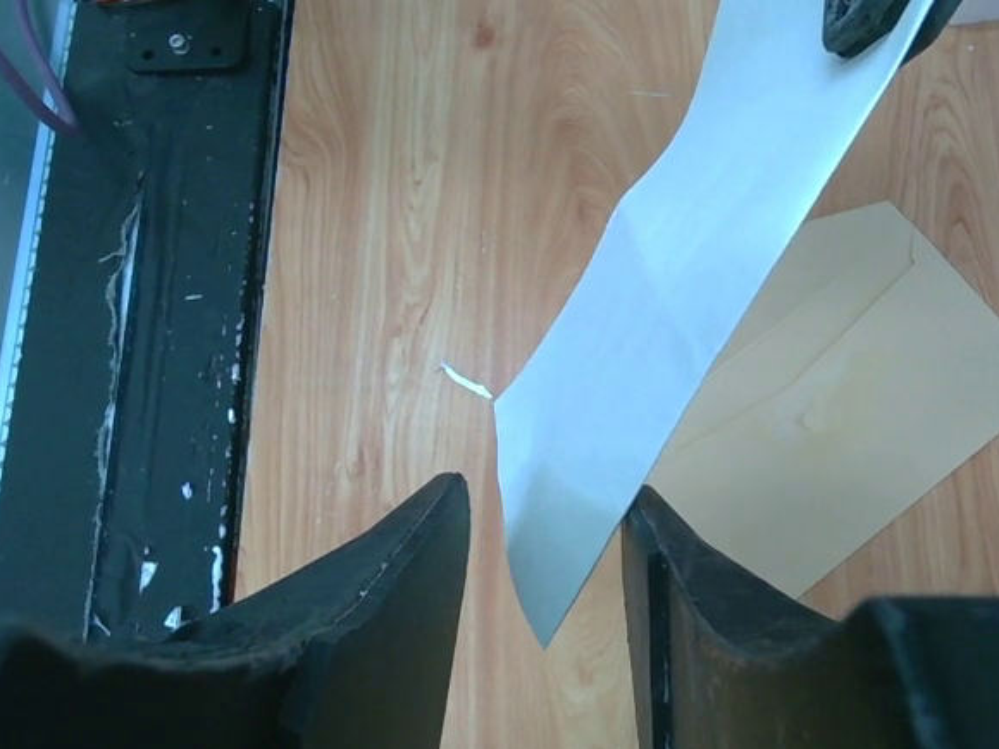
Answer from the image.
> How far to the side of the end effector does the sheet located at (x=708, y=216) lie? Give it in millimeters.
Right by 32 mm.
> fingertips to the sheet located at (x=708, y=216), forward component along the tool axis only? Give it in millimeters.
38 mm.
